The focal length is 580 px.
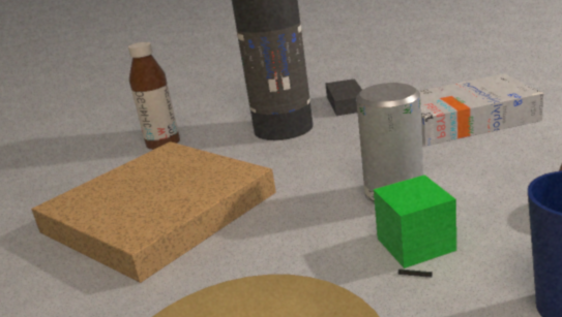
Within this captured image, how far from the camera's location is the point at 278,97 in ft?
2.625

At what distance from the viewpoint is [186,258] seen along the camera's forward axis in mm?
592

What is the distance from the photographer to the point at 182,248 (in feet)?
1.955

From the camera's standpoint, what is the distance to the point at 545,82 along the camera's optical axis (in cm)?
89.6

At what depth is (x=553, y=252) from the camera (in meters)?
0.398

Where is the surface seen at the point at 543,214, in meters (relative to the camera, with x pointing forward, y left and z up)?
(0.391, -0.182, -0.039)

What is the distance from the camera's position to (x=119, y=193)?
2.201 feet

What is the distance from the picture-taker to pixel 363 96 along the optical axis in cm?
59.0

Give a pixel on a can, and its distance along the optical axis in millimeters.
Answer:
(389, 134), 578 millimeters

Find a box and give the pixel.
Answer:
[343,96]

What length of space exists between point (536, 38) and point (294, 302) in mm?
878

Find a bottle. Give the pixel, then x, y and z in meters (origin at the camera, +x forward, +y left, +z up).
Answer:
(151, 97), at (0.825, 0.177, 0.084)

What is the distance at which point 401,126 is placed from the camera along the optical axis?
0.575 m

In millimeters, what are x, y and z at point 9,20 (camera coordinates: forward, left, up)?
(2081, 916, 473)

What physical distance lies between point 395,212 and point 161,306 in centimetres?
22.2
